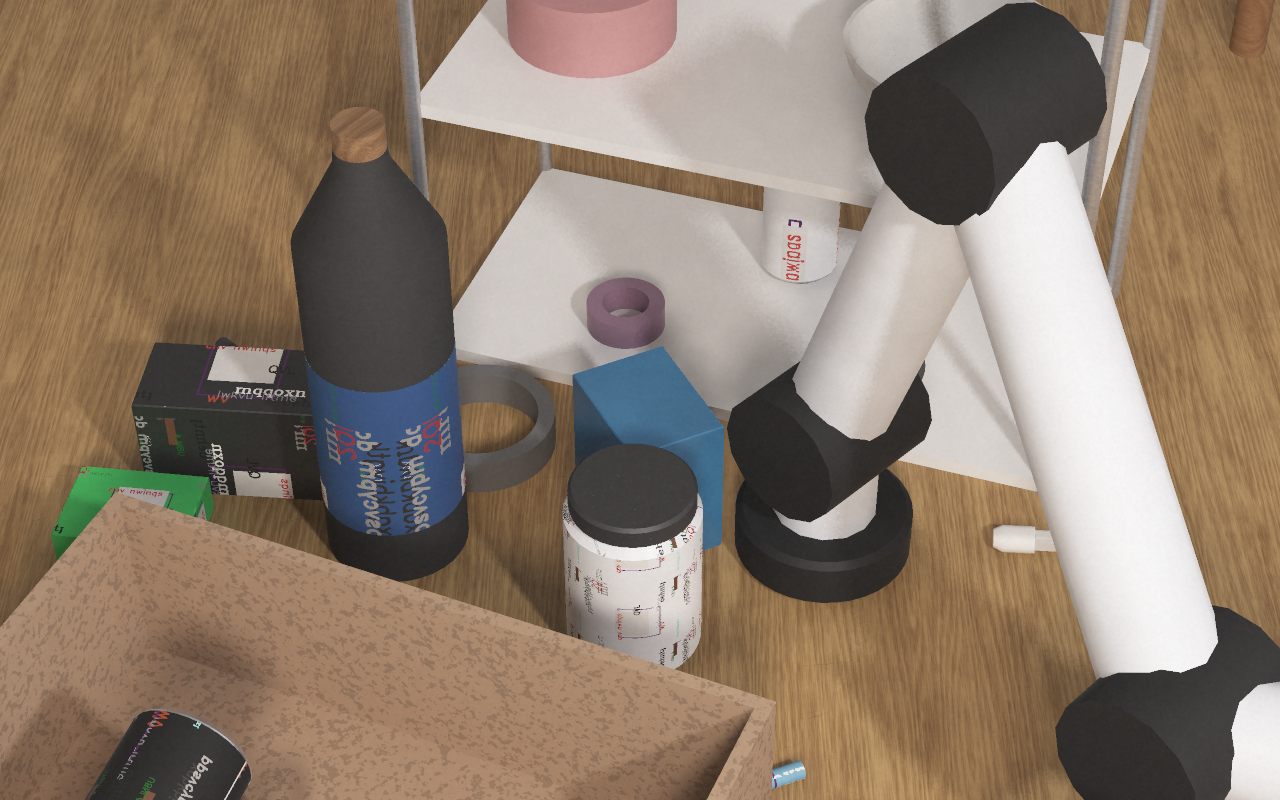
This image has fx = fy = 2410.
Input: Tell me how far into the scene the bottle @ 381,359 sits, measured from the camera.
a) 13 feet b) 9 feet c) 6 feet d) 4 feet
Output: d
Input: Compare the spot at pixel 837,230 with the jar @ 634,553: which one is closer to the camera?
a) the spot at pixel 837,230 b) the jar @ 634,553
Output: b
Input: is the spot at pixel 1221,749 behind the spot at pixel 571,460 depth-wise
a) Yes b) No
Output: b
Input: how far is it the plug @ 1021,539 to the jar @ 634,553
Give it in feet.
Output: 1 foot
